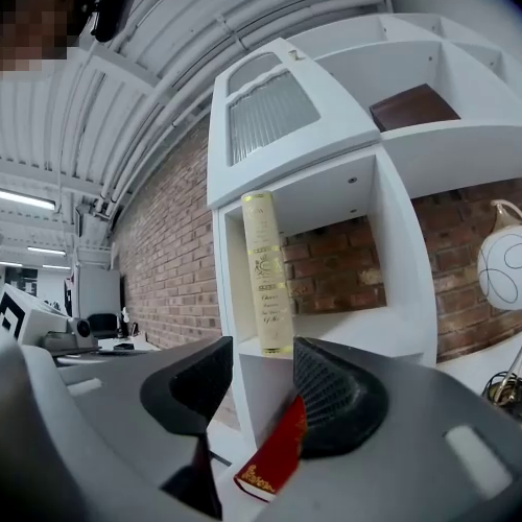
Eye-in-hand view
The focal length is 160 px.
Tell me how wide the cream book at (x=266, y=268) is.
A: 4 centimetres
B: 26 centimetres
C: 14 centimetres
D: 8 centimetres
A

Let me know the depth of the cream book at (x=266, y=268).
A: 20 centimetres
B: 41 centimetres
A

